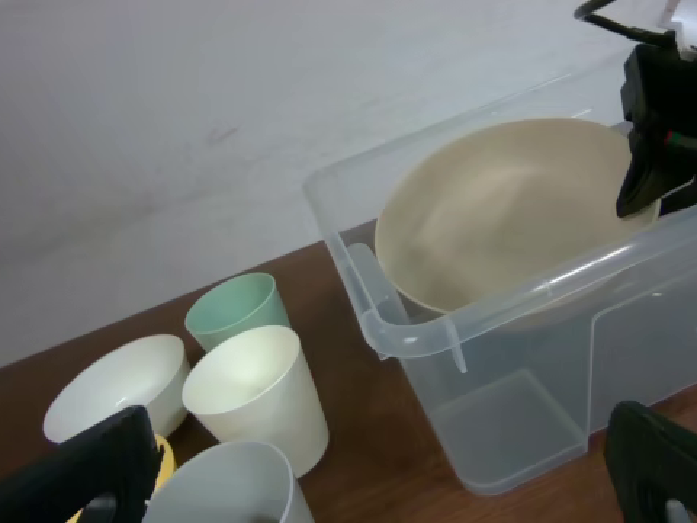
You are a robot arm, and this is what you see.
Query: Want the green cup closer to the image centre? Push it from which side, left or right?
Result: left
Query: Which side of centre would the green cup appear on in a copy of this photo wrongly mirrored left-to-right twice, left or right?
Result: left
